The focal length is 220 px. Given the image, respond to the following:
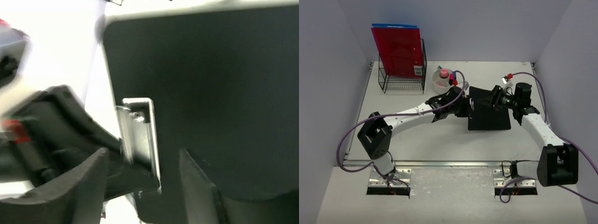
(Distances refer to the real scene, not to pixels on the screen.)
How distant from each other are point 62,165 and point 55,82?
0.676 m

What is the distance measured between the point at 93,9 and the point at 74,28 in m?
0.094

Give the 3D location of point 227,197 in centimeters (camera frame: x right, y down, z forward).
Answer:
(2.6, 2.8, 7.1)

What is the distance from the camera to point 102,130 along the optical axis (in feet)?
0.654

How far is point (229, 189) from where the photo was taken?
0.253ft

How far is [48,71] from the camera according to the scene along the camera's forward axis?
755 millimetres

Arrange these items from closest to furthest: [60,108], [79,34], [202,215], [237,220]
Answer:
[237,220] → [202,215] → [60,108] → [79,34]

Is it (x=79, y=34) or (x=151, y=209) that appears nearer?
(x=151, y=209)

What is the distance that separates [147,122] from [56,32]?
0.694m

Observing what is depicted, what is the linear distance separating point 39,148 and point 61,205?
0.106m

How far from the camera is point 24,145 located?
16.3cm

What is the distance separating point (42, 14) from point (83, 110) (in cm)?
64.7

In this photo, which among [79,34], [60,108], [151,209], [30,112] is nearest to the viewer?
[30,112]

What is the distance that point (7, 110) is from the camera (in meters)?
0.170

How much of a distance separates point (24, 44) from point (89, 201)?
0.126m

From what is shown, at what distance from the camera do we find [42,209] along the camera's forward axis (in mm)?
60

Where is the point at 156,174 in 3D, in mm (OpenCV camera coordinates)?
(6, 55, 191)

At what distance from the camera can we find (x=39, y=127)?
0.162 meters

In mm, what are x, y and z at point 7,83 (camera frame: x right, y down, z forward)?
(-112, -23, 172)

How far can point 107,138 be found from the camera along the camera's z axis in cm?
19.5

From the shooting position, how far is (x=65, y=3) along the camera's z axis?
717 mm

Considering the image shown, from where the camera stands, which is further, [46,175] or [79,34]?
[79,34]

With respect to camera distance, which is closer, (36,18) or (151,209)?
(151,209)
